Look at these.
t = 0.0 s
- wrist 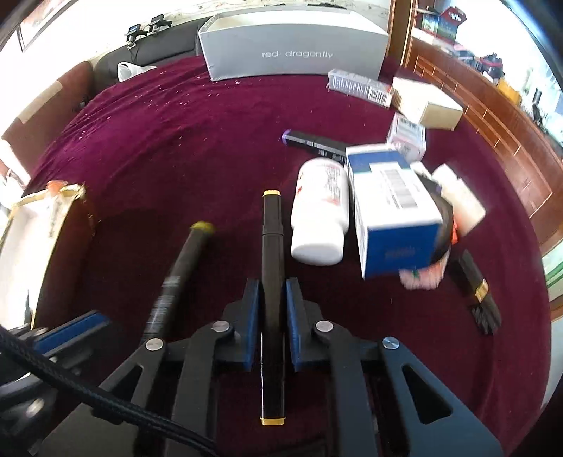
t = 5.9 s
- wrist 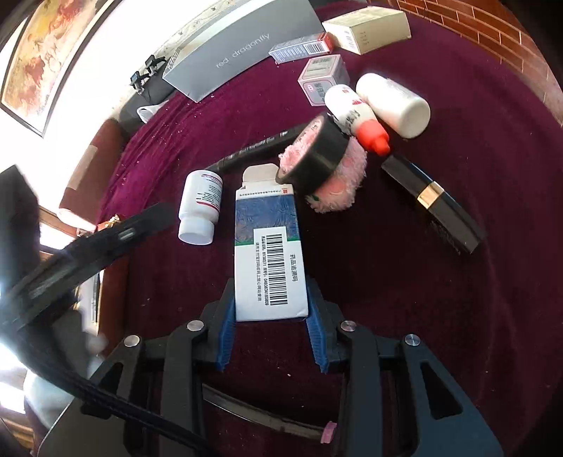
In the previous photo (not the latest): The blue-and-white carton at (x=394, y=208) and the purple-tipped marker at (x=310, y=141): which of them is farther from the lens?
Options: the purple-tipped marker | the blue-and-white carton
the purple-tipped marker
